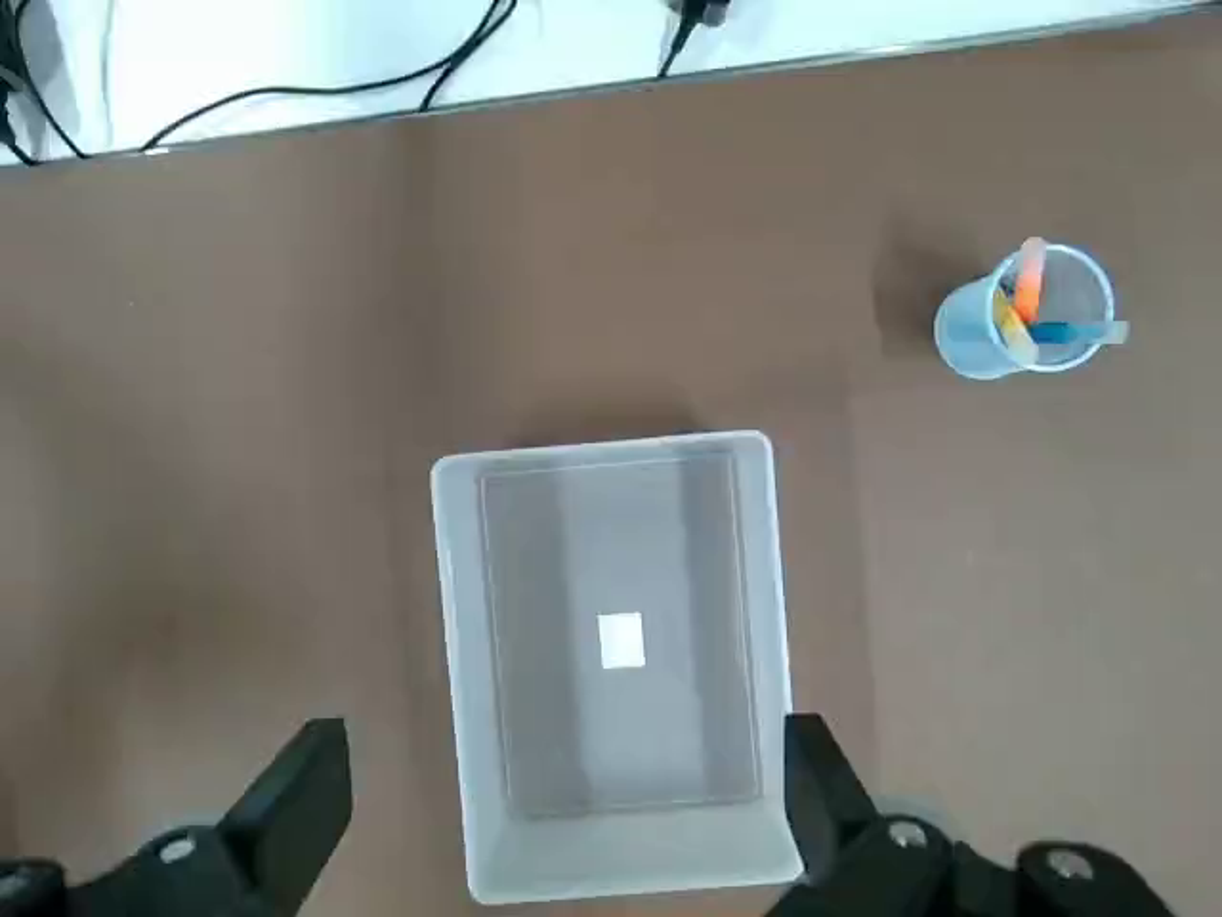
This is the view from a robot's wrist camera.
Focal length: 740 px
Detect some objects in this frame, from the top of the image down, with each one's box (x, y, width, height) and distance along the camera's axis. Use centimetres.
colored marker: [1014, 237, 32, 88], 50.2 cm
light blue cup: [934, 245, 181, 135], 53.1 cm
colored marker: [993, 288, 46, 77], 51.6 cm
colored marker: [1027, 321, 103, 23], 52.6 cm
clear plastic bin: [432, 432, 370, 472], 61.0 cm

